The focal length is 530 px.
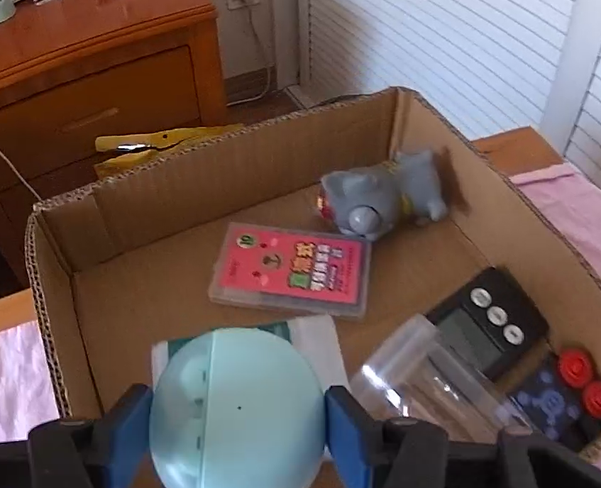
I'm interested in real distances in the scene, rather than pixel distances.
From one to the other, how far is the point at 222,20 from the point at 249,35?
0.09 m

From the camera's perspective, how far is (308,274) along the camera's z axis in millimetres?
300

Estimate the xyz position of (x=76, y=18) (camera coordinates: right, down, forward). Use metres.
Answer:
(-0.340, -0.359, 0.721)

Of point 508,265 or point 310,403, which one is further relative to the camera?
point 508,265

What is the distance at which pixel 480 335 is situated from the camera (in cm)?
27.2

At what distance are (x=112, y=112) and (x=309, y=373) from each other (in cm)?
74.9

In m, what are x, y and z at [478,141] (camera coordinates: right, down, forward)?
(0.149, -0.085, 0.418)

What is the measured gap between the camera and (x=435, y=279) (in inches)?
12.32

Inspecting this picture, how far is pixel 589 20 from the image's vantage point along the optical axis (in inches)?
19.61

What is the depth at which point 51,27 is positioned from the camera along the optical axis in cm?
71.1

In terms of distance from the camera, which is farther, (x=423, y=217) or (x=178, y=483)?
(x=423, y=217)

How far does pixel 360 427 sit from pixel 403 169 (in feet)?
0.72

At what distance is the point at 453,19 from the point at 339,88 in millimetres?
471

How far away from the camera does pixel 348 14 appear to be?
105.5cm

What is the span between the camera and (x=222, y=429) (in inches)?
4.94

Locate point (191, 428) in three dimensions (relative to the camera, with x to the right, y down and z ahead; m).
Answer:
(-0.027, 0.047, 0.126)

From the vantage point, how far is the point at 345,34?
1.10 m

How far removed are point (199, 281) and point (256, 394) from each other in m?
0.19

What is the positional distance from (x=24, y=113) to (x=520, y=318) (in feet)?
2.35

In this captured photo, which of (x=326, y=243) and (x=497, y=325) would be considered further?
(x=326, y=243)

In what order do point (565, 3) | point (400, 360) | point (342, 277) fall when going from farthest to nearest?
point (565, 3) → point (342, 277) → point (400, 360)

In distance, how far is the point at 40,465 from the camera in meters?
0.07

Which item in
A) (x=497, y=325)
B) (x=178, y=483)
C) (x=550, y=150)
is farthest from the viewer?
(x=550, y=150)
